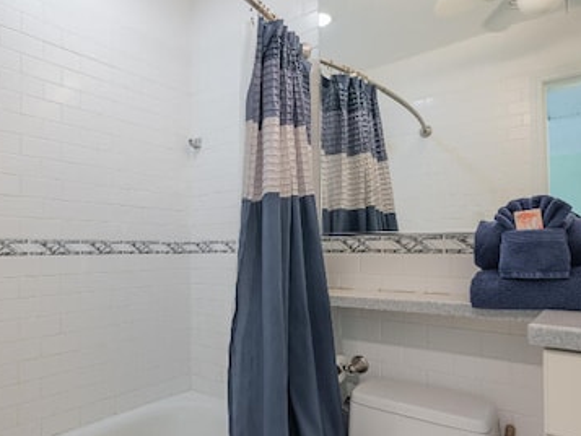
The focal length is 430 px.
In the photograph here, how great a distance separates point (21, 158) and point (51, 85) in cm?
34

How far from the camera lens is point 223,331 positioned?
2.10 m

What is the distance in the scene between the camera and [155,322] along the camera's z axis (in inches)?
79.5

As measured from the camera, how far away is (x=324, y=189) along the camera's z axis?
5.97ft

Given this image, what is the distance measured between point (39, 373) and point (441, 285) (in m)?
1.55

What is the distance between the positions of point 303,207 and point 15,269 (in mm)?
1121

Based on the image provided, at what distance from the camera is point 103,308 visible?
180 cm

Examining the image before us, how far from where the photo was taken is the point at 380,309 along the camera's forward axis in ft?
5.03

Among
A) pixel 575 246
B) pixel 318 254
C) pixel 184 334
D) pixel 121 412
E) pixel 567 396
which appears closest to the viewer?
pixel 567 396

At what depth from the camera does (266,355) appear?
50.6 inches

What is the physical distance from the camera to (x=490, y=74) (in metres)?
1.57

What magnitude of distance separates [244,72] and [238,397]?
1108 mm

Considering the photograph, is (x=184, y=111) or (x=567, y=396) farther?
(x=184, y=111)

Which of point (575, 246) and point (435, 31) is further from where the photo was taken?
point (435, 31)

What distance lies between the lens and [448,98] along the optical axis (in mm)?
1633

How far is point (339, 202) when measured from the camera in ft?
5.87

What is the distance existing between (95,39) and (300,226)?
129 centimetres

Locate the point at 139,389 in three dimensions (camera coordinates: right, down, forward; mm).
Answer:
(-727, 822, 1913)

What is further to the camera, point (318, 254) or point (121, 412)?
point (121, 412)

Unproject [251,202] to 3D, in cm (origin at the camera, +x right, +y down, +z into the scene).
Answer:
(-14, -5, 141)

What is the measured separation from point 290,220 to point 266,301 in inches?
11.2

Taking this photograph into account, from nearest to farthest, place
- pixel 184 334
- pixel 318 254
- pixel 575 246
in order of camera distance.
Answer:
pixel 575 246, pixel 318 254, pixel 184 334

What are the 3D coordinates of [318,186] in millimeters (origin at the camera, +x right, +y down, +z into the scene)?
(102, -127, 1804)
